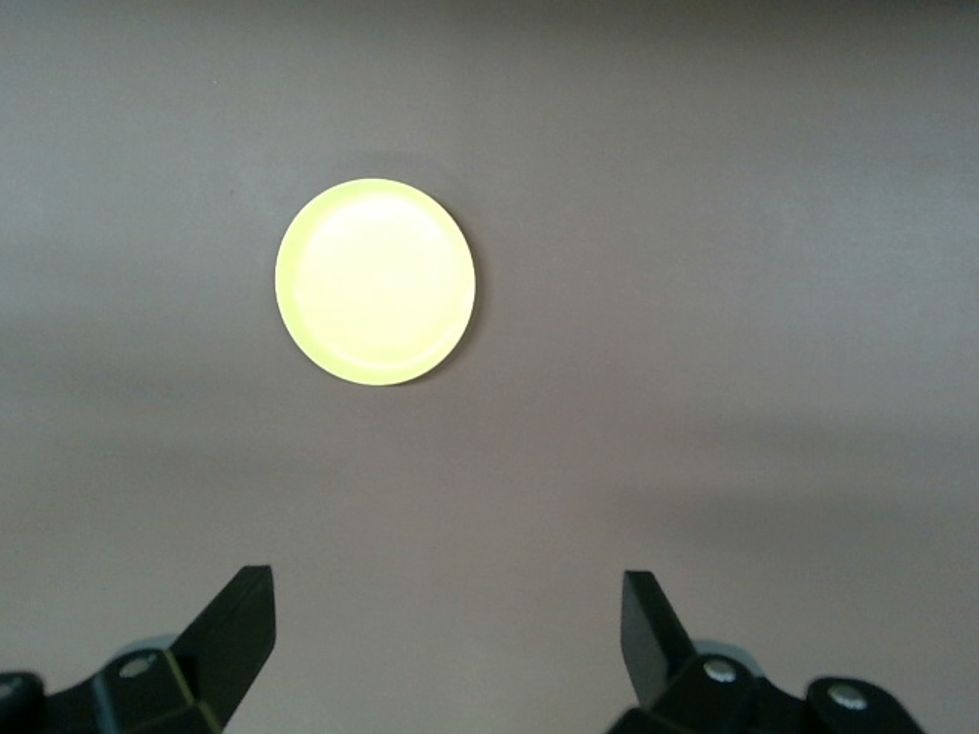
Please tell me the depth of the yellow plate as seen from the camera. Measure in centimetres. Leave out the unit.

55.3

Planning a pinch grasp on the yellow plate: how wide is it, in centimetres? Leave out the unit.

18.9

